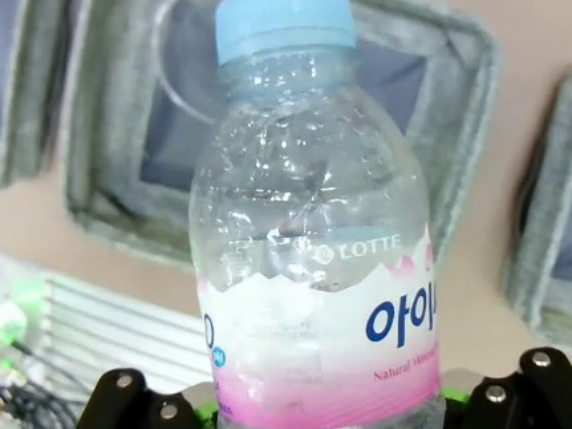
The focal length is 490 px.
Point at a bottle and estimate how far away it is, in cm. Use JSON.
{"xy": [315, 255], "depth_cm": 9.8}
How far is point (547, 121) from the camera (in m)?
0.377
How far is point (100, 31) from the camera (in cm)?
31.5
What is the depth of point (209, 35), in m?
0.366
